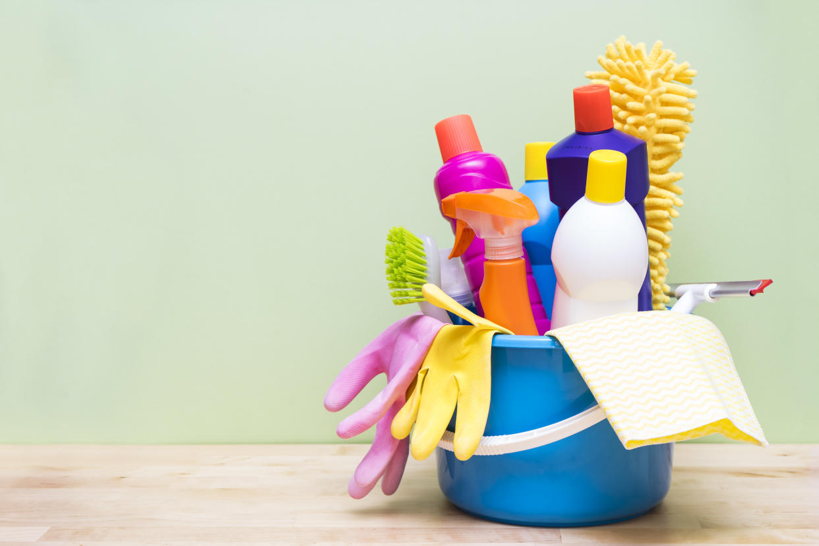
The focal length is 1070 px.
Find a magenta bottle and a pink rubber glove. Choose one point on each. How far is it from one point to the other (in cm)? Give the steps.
Magenta bottle: at (471, 179), depth ≈ 111.8 cm
Pink rubber glove: at (386, 403), depth ≈ 110.9 cm
Difference across the image ≈ 24.9 cm
Depth difference = 111.8 - 110.9 = 0.9 cm
Distance = √(difference across the image² + depth difference²) = √(24.9² + 0.9²) = 24.9 cm
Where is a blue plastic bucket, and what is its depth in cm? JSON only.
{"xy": [558, 464], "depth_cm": 106.3}
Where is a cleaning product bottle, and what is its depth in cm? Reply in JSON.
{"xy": [577, 161], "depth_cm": 110.4}
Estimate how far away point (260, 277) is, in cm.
140.2
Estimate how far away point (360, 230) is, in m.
1.390
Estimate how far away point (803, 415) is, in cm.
135.3
